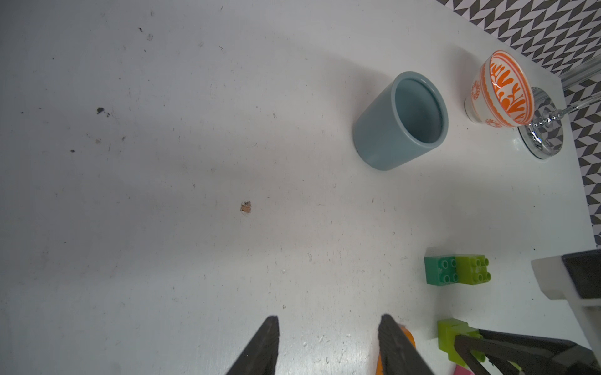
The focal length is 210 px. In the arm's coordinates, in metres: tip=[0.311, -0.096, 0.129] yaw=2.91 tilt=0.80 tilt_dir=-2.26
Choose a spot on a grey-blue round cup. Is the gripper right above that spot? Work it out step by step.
Grey-blue round cup: at (401, 127)
Spot straight below the gripper: (269, 286)
Gap right in the picture ≈ 0.101 m
Gap up in the picture ≈ 0.136 m
Picture right, in the arm's axes = (cos(yaw), sin(yaw)) = (cos(2.91), sin(2.91)) = (-0.973, 0.230)
Picture up, in the arm's axes = (-sin(yaw), cos(yaw)) = (-0.230, -0.973)
Move = gap right × picture right + gap up × picture up = 0.101 × (-0.973, 0.230) + 0.136 × (-0.230, -0.973) = (-0.130, -0.109) m
Goal = tip + move = (0.311, -0.096) + (-0.130, -0.109) = (0.181, -0.205) m
Length of the move = √((-0.130)² + (-0.109)²) = 0.170 m
Lined up (within 0.02 m)? 0.170 ≥ 0.02, so no
